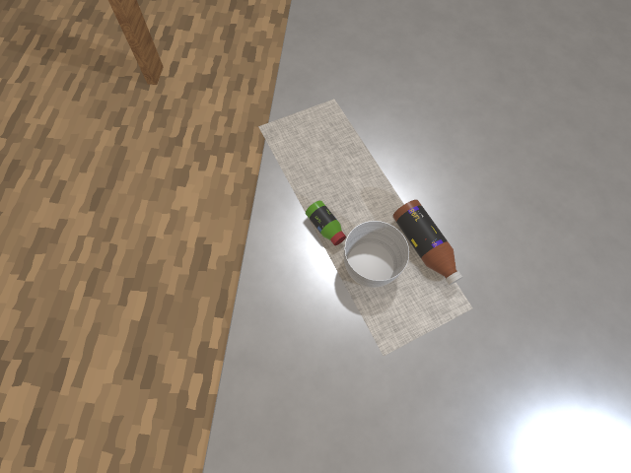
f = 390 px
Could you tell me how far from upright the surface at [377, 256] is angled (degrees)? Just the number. 90
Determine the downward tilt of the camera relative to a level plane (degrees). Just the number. 66
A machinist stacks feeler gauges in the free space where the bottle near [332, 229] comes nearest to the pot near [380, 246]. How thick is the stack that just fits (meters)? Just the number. 0.016
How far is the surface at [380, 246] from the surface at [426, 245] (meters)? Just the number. 0.095
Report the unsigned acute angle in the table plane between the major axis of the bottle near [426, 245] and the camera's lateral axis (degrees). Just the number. 62
